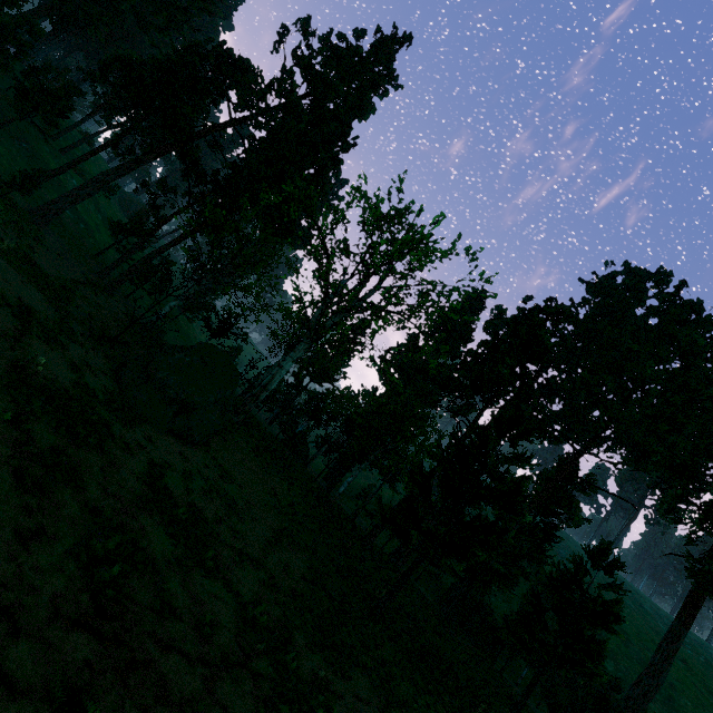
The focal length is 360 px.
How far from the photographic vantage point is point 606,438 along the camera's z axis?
134 ft

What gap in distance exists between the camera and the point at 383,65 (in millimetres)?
41281

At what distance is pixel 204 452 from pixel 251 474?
3260mm

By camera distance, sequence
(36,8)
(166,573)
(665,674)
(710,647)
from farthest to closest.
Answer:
1. (710,647)
2. (36,8)
3. (665,674)
4. (166,573)

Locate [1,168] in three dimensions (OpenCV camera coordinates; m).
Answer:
(-30.08, -15.91, 30.22)

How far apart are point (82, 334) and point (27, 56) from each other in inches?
1626

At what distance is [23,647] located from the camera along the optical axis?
17.0 ft

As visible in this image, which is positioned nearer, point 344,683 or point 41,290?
point 344,683

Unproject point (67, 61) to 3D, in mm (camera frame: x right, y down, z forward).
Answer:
(-60212, -61372, 74250)

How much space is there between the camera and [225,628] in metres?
9.38

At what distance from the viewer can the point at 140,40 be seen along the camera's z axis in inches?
2803

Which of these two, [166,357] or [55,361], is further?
[166,357]

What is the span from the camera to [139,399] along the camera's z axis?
1758 cm

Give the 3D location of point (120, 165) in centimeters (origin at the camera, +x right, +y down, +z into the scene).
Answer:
(-2136, -1732, 3231)

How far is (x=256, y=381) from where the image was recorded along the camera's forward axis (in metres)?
45.2

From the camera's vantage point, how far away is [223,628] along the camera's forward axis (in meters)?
9.31

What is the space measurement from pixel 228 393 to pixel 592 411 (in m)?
42.1

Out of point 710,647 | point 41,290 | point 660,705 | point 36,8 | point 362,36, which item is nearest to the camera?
point 41,290

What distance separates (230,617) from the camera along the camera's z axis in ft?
32.8

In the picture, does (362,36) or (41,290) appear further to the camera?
(362,36)

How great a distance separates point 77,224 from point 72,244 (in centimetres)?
708

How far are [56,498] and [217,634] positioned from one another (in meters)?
5.08

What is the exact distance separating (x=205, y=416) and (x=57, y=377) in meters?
8.63
